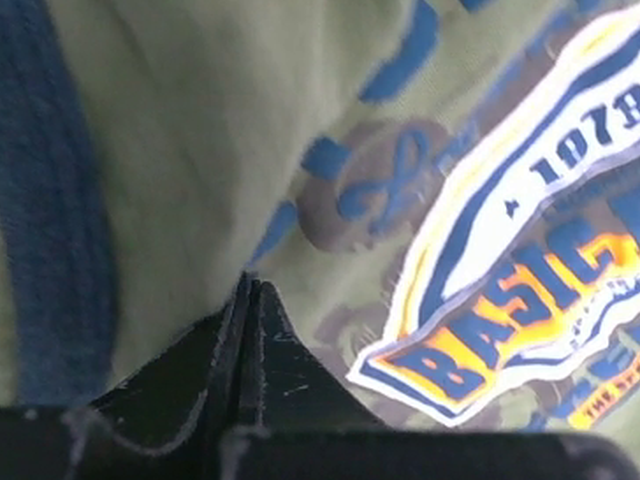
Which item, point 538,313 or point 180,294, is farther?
point 538,313

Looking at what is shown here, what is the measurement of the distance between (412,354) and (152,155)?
10.5 cm

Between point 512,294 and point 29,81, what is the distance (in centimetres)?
13.8

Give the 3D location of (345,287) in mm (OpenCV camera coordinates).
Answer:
(6, 11, 163)

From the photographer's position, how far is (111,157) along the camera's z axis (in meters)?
0.116

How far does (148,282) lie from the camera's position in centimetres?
13.1

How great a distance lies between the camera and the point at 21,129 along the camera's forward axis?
0.107 m

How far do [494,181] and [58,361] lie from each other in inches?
4.08

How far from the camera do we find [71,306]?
13.0 cm

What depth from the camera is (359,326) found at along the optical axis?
0.581 ft

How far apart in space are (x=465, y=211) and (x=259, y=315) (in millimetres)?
66

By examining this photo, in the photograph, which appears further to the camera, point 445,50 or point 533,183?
point 533,183

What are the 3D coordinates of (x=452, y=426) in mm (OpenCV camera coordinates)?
(41, 57, 217)

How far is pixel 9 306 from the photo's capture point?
0.418ft

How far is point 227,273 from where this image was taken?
131mm

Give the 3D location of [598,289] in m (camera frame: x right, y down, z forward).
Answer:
(0.080, 0.014, 0.202)

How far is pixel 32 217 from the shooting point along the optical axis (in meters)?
0.117

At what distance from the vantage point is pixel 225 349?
0.102 metres

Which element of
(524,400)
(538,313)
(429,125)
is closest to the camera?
(429,125)

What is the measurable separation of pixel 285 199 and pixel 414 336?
7.1cm

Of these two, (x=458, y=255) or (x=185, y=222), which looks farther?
(x=458, y=255)

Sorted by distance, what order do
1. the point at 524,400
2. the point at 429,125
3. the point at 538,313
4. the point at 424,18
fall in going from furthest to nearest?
the point at 524,400
the point at 538,313
the point at 429,125
the point at 424,18
